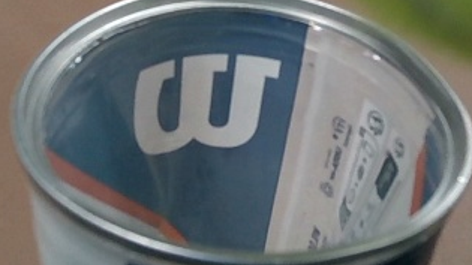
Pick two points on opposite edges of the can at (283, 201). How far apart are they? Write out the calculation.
Physical size ≈ 6.3 cm
Edges: (32, 201), (457, 201)
Size in the image = 457 - 32 = 425 px
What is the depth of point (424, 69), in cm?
11.7
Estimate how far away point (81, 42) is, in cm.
11.3
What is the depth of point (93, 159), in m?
0.123
